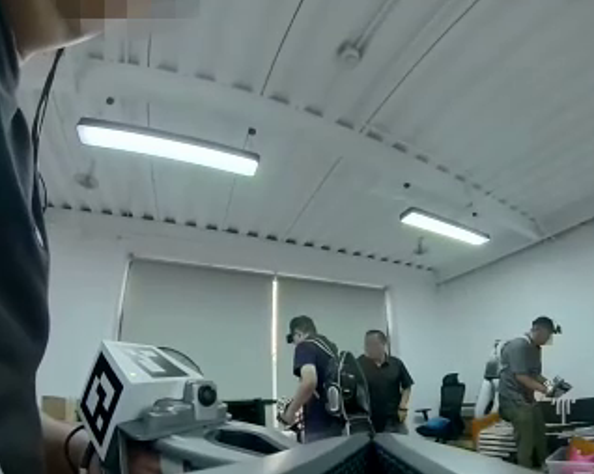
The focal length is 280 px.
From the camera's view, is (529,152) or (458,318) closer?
(529,152)

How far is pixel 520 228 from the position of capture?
2.523 m

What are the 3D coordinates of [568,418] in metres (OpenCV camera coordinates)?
(2.780, 1.849, 1.663)

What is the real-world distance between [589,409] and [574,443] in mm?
719

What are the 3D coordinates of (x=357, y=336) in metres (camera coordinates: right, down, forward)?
(0.792, 1.355, 3.640)

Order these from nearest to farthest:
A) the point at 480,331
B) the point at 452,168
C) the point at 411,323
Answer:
1. the point at 452,168
2. the point at 480,331
3. the point at 411,323

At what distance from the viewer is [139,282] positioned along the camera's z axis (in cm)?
314.8

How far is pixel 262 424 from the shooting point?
2274 millimetres

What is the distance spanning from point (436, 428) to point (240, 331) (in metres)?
2.703

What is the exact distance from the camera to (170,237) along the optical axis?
3.276m

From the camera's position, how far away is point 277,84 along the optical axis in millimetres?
1752

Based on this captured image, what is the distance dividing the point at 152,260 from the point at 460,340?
4257mm

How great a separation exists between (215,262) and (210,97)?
2.027 metres

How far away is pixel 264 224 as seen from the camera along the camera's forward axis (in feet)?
10.771

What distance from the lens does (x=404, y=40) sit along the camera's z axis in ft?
4.513

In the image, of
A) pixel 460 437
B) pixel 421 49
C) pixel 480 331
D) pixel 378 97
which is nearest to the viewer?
pixel 421 49

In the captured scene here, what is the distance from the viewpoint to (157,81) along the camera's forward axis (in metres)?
1.651

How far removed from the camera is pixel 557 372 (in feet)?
6.748

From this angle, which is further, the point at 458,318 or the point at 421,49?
the point at 458,318

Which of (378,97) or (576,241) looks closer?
(378,97)

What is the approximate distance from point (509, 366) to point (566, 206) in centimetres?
201.6

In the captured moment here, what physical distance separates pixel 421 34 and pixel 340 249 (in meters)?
2.756

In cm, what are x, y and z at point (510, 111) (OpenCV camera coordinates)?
(139.6, -96.4, 158.2)
